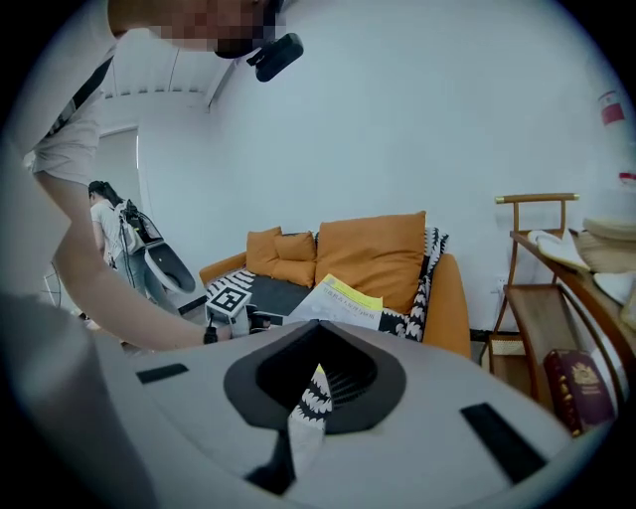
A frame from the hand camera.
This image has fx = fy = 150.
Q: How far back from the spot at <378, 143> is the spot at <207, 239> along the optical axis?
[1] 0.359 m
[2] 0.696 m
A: [2]
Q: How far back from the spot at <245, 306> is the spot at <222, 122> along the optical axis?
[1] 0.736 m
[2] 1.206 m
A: [1]
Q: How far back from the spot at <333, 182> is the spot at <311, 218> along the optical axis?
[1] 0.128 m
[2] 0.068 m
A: [1]
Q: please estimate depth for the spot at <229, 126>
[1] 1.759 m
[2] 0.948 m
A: [2]
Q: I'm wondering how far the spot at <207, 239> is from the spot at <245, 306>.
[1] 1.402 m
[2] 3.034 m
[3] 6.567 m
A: [1]
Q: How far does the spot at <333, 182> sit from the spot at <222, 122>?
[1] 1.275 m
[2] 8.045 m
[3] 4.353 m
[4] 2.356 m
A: [1]
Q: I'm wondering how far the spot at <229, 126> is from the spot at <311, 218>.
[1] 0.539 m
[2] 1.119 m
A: [2]
